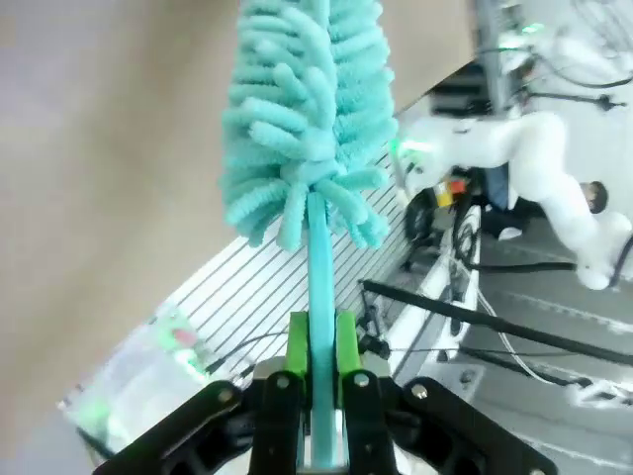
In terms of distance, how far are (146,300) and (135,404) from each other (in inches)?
7.64

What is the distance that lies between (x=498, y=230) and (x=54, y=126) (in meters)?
2.425

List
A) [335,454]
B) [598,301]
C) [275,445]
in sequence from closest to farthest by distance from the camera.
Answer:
[275,445] → [335,454] → [598,301]

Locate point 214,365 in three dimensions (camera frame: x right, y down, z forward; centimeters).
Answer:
(-16.5, 19.4, 53.3)

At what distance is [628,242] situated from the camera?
543 mm

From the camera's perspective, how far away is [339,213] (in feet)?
0.432

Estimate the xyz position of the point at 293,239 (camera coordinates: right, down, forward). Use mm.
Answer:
(-9, -1, 126)

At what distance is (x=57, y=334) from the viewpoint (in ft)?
0.818

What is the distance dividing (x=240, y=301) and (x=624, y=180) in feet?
11.054

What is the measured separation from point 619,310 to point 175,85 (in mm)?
3452

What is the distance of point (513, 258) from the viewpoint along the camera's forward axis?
118.97 inches

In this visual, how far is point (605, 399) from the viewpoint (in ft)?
2.999

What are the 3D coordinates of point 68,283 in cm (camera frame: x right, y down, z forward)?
(-21.1, 3.4, 25.2)

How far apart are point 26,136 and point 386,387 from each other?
0.287 m

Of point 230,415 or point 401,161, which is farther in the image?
point 401,161

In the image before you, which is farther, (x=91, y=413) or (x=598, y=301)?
(x=598, y=301)

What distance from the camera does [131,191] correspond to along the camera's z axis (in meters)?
0.281

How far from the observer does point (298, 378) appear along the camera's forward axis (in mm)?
106

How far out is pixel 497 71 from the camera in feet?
4.868

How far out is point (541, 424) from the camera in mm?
1894

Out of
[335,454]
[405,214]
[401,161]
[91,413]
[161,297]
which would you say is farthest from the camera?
[405,214]

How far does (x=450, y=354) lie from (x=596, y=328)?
206.2cm
